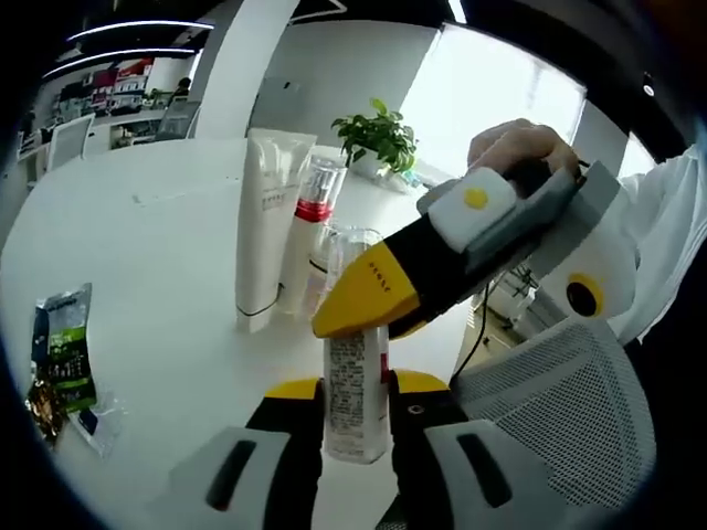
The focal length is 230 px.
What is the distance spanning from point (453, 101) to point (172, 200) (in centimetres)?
263.6

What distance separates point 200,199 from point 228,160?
1.044 ft

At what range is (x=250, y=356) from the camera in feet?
0.626

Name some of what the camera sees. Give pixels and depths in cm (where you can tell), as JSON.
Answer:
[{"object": "snack packet", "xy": [64, 350]}, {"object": "white tube", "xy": [265, 237], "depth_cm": 15.6}, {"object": "white table", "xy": [165, 221], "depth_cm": 28.0}, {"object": "red-banded bottle", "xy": [312, 226], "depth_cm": 19.2}, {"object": "clear bottle", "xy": [345, 252]}, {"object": "printed bottle", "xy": [356, 369], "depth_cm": 9.8}]

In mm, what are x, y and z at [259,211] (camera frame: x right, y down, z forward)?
(-64, -35, 139)

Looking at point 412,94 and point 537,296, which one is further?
point 412,94

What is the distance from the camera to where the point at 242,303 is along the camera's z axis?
186 millimetres

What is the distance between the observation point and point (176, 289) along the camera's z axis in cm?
20.5

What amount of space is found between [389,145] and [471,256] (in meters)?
0.929

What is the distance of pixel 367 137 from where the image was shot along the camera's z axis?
87.1 cm

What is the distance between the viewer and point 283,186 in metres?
0.147

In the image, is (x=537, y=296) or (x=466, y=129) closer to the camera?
(x=537, y=296)

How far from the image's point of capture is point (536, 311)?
4.055 feet

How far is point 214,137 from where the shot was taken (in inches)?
84.07

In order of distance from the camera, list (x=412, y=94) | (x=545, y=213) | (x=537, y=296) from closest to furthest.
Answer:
(x=545, y=213), (x=537, y=296), (x=412, y=94)

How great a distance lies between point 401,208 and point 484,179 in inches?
28.68

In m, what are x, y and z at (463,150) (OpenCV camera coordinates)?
(1.103, -1.199, 2.045)

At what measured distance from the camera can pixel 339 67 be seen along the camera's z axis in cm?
217.2
